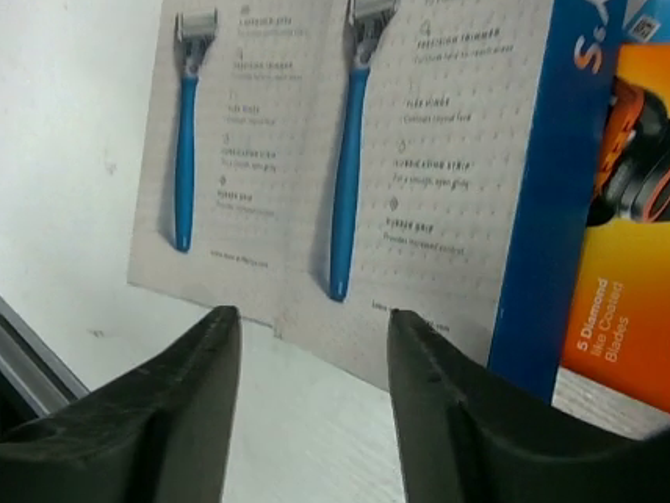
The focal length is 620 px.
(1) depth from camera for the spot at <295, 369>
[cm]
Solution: 30.6
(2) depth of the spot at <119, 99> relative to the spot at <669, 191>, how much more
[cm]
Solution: 21.3
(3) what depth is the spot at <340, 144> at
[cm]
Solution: 23.2
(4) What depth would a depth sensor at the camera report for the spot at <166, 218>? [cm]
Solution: 30.9
